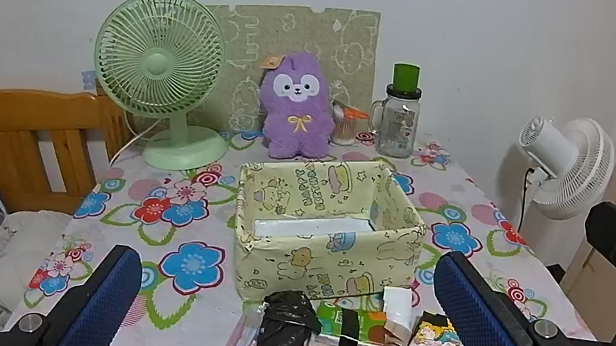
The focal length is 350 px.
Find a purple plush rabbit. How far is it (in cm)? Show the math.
Position in the image: (293, 92)
Endpoints: (266, 108), (329, 103)
Span in the image = sqrt((329 - 266)**2 + (108 - 103)**2) = 63 px
True span ~ 12.5 cm
Distance from the camera = focal length * true span / span in the image = 350 * 12.5 / 63 = 69.4 cm
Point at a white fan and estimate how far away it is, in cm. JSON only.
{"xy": [573, 154], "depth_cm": 67.2}
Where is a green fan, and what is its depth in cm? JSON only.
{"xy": [159, 51], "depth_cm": 49.9}
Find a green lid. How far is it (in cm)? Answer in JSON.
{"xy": [404, 74], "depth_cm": 64.2}
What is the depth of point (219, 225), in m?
0.493
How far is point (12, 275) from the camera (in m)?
0.446
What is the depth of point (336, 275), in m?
0.351
